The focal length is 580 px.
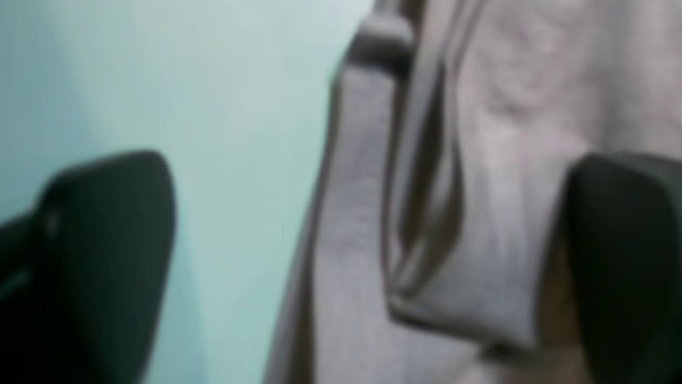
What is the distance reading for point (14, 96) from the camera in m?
0.117

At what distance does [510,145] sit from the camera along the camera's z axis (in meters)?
0.113

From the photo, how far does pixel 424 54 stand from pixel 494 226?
3.8 cm

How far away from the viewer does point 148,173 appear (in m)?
0.094

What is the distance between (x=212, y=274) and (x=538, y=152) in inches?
2.75

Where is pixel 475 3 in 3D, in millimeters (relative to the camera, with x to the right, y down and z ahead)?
(26, -36, 113)

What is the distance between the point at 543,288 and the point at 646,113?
0.047m

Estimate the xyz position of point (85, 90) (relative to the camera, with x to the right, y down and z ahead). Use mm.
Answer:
(-49, -19, 117)

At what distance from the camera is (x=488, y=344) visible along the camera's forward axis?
0.104m

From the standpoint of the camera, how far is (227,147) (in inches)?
4.66

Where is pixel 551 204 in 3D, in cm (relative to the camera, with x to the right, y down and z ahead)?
(3.7, 0.2, 10.1)

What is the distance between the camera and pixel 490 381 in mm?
104

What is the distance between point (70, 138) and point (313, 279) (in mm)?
55

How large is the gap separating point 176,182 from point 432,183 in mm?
51

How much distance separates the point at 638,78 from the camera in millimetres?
117

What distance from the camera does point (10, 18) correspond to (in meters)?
0.116

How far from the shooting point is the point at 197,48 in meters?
0.117

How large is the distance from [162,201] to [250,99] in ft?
0.097
